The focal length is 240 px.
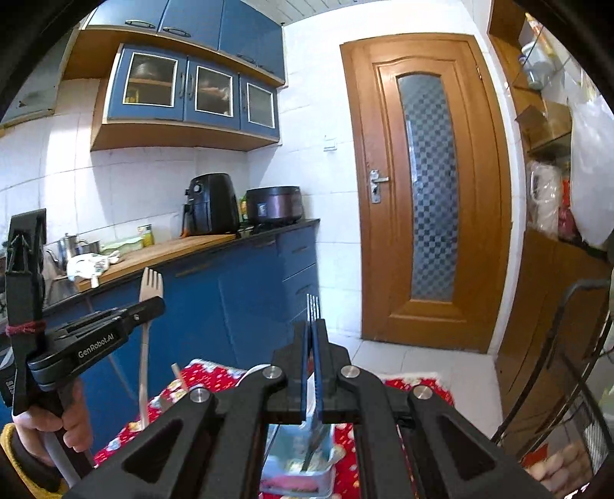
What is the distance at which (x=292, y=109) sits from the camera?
126.7 cm

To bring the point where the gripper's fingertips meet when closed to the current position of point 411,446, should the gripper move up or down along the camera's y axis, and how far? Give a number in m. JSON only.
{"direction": "down", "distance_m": 0.020}

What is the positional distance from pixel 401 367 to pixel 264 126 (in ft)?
5.307

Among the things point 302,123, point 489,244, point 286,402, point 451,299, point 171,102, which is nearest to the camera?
point 286,402

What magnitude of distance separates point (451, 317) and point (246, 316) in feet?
3.633

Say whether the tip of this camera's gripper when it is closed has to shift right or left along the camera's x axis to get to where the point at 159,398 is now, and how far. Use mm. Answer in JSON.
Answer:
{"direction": "left", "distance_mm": 320}

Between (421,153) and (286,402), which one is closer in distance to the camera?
(286,402)

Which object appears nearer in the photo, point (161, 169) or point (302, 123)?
point (161, 169)

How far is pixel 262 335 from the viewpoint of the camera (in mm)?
1061

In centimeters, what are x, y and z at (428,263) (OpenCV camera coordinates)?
(65.4, -1.5, 116.0)

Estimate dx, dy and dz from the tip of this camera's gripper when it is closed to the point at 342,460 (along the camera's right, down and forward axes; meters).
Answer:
(0.050, 0.251, 0.129)

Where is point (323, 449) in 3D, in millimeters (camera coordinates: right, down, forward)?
(17, 197, 197)

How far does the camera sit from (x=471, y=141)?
2.806 ft

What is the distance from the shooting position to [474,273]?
1034 mm

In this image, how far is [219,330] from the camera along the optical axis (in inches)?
32.39

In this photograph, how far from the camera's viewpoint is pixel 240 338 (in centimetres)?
92.7

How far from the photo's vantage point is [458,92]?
78.5 centimetres

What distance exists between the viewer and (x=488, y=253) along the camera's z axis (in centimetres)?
97.0

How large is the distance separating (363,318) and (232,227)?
93.8 centimetres

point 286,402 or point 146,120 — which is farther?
point 146,120

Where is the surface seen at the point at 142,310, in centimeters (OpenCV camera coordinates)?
(-14.2, 3.7, 16.3)

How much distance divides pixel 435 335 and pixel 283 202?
45.73 inches

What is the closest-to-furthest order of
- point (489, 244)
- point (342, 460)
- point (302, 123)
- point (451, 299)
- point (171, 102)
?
1. point (342, 460)
2. point (171, 102)
3. point (489, 244)
4. point (451, 299)
5. point (302, 123)

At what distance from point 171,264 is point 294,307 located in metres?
0.777

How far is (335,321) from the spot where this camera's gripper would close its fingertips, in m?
1.494

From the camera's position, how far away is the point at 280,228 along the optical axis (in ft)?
3.574

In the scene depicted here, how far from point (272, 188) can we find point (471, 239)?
3.542ft
